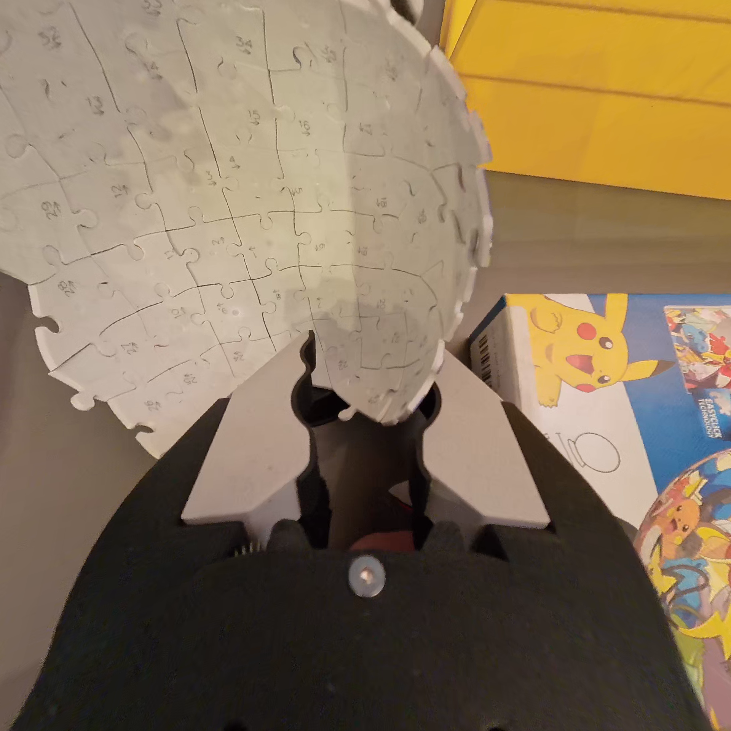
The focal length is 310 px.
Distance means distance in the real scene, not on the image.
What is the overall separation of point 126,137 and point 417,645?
148 mm

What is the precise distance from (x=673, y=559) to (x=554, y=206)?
175 millimetres

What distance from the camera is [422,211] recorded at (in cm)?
9.0

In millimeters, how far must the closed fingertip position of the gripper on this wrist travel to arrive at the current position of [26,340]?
178

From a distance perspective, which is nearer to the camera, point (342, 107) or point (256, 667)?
point (256, 667)

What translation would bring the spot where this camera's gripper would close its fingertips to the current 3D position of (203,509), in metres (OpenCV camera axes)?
(-0.034, 0.044, -0.090)

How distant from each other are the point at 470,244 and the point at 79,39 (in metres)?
0.109

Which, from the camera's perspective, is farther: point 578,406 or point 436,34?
point 436,34

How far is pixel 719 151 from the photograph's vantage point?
150 mm

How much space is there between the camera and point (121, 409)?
11.7 centimetres

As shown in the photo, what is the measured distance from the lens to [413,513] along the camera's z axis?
137 mm

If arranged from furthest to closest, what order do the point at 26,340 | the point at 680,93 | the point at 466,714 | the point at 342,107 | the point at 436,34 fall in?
the point at 436,34 → the point at 26,340 → the point at 680,93 → the point at 342,107 → the point at 466,714

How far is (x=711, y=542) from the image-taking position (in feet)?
0.297

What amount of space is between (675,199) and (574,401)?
6.84 inches

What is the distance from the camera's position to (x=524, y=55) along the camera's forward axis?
0.123 metres

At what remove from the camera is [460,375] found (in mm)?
103

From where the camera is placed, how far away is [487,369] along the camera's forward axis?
0.132m

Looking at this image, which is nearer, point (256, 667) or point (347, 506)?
point (256, 667)

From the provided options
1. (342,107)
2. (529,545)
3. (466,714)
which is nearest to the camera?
(466,714)

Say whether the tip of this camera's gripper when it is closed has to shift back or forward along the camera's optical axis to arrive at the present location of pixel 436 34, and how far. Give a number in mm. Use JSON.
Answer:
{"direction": "forward", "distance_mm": 62}

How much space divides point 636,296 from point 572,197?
4.09 inches

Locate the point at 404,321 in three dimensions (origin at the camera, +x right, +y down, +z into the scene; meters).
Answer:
(0.014, -0.015, 0.106)

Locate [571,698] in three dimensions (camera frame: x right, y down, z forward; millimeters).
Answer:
(26, 42, 39)

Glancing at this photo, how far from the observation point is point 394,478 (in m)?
0.142

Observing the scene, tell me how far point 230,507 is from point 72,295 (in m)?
0.102

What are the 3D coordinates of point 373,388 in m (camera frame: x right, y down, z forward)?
(0.003, 0.009, 0.113)

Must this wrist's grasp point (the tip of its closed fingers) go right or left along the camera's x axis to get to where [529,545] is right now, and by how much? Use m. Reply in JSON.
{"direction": "right", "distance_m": 0.030}
